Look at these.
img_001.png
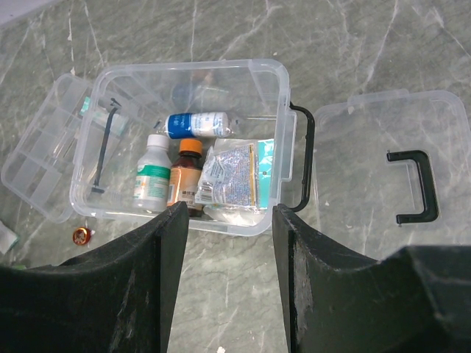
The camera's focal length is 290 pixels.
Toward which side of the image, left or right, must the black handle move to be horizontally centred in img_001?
left
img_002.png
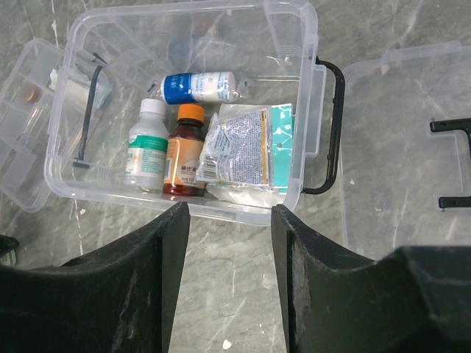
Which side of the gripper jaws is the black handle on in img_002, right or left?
right
